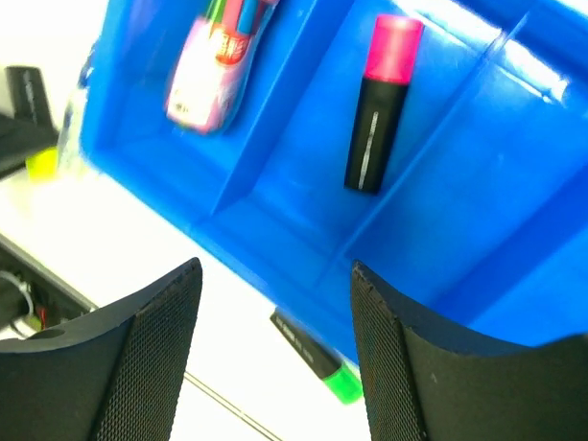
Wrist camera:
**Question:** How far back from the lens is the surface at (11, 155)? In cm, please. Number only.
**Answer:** 30.4

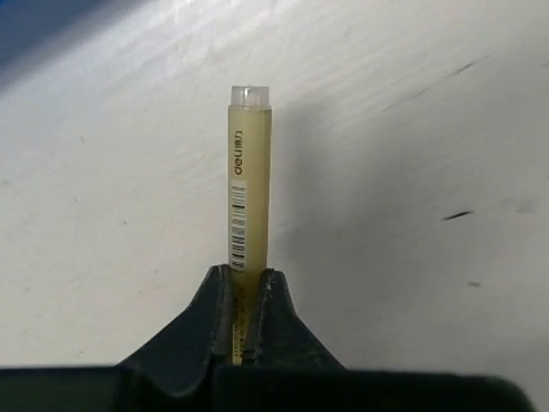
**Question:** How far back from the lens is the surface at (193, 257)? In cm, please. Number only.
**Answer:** 19.7

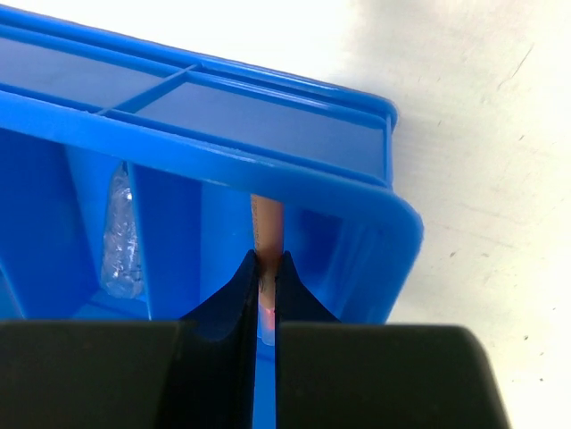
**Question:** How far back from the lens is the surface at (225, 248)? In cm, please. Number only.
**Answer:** 21.4

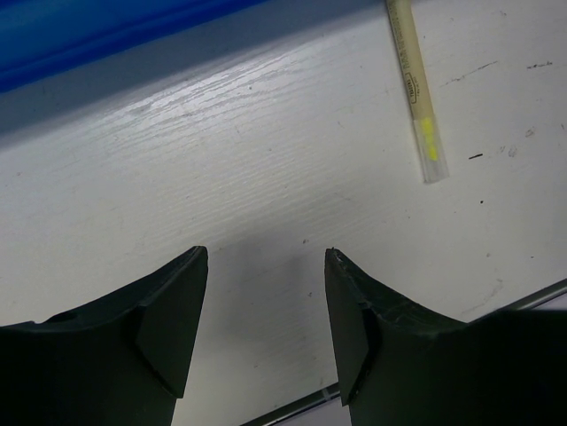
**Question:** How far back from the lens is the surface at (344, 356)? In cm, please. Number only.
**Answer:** 10.4

